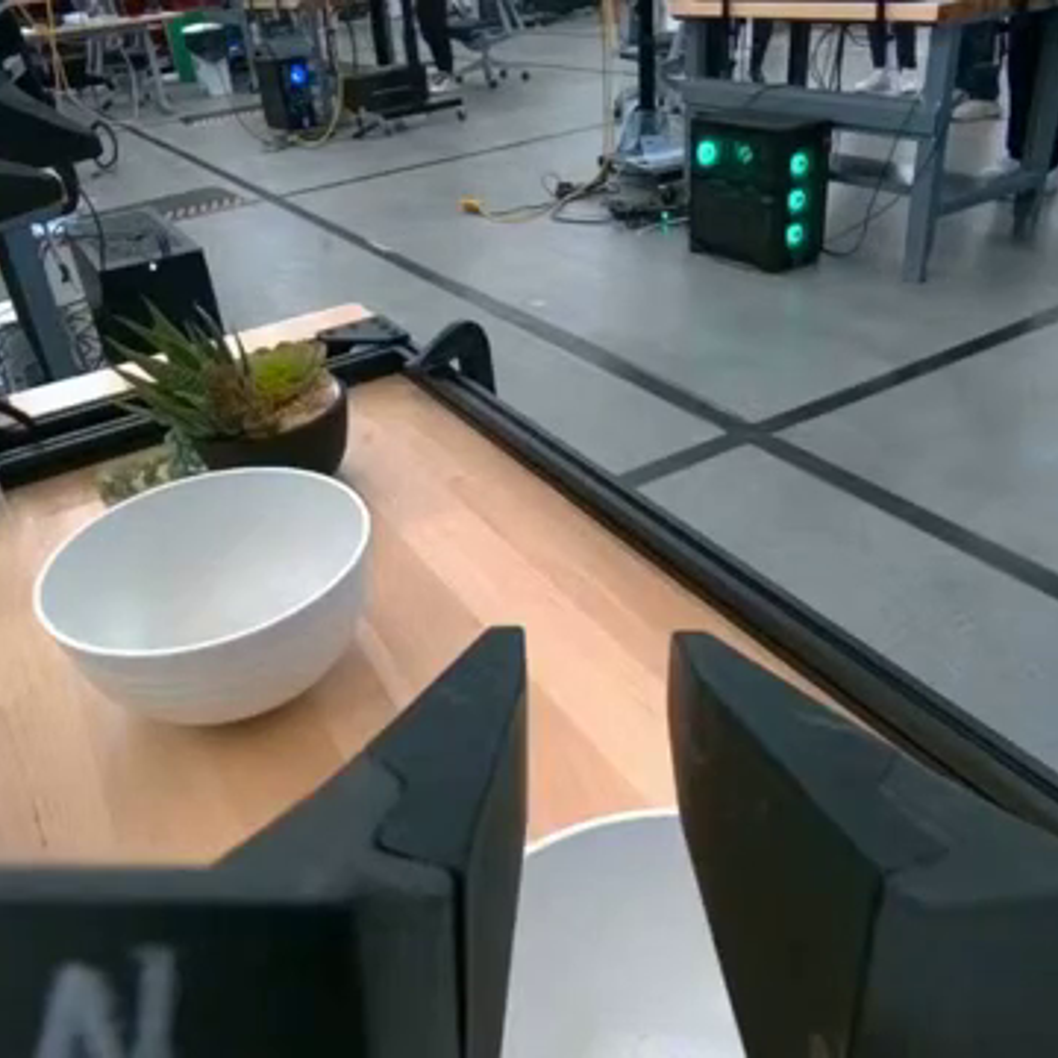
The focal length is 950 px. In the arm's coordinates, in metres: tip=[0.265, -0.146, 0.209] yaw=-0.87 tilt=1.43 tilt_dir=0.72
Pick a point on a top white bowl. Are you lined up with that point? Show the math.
Top white bowl: pixel (615, 983)
Where the gripper would land if lowered straight down: below the image
Offset right in the image ≈ 0.006 m
Offset up in the image ≈ 0.096 m
Image right, in the arm's axes = (cos(yaw), sin(yaw)) = (cos(-0.87), sin(-0.87)) = (0.645, -0.764)
Image up, in the arm's axes = (-sin(yaw), cos(yaw)) = (0.764, 0.645)
Move = offset right × image right + offset up × image up = 0.006 × (0.645, -0.764) + 0.096 × (0.764, 0.645) = (0.077, 0.057) m
Goal = tip + move = (0.265, -0.146) + (0.077, 0.057) = (0.342, -0.089) m
Length of the move = √(0.077² + 0.057²) = 0.096 m
Lined up (within 0.02 m)? 0.096 ≥ 0.02, so no
